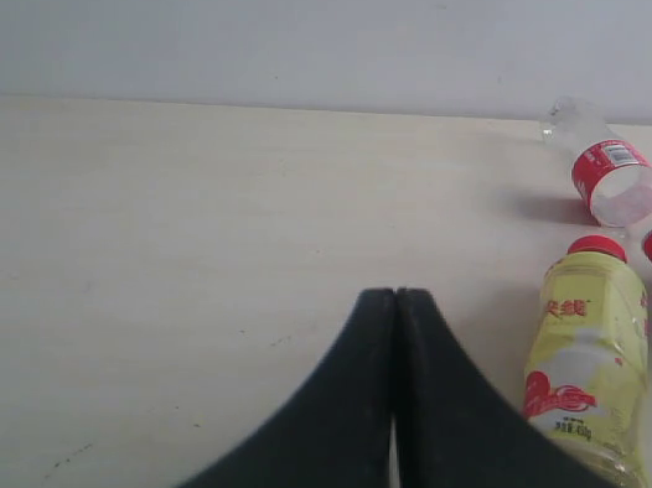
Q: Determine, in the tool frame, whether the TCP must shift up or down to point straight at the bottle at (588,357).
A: down
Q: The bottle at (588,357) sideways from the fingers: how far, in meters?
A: 0.096 right
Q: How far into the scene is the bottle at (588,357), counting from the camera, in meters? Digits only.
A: 0.311
